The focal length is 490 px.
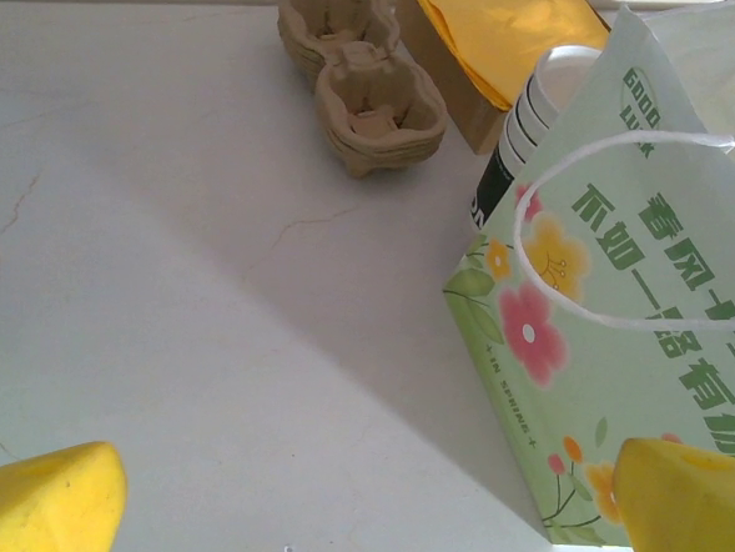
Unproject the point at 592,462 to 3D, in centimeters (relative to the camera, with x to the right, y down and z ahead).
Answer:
(12.9, 10.8, 28.1)

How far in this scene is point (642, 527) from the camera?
8.6 centimetres

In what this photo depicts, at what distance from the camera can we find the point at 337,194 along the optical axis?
0.449 m

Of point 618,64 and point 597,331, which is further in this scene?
point 597,331

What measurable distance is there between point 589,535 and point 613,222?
7.80 inches

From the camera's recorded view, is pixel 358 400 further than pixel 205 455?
Yes

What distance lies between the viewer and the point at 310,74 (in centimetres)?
45.7

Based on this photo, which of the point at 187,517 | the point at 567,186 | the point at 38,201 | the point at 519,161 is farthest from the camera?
the point at 38,201

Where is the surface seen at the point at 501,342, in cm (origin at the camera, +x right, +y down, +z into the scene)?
(9.5, 4.7, 34.8)

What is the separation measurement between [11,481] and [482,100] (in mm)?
471

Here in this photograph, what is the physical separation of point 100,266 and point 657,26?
38.2 centimetres

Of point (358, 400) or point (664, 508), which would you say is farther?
point (358, 400)

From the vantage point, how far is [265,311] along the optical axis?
383 mm

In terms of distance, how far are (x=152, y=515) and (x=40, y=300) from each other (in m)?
0.177

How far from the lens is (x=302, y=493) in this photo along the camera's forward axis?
0.328 m

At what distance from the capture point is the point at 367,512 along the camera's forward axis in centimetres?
33.0

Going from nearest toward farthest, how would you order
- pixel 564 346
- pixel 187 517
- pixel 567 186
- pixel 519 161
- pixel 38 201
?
pixel 567 186
pixel 564 346
pixel 187 517
pixel 519 161
pixel 38 201

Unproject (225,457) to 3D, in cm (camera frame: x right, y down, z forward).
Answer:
(-9.7, 12.4, 33.0)

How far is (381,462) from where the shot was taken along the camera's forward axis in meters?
0.347

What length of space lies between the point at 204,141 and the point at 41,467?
41.1 centimetres

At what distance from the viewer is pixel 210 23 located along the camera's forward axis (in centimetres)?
52.4

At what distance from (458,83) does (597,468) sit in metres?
0.373

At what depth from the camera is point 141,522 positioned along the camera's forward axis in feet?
0.993
